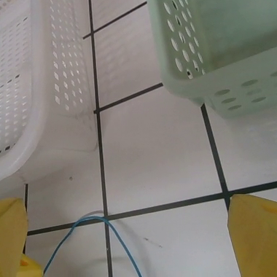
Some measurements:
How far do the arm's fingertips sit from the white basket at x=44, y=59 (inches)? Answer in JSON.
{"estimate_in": 4.7}
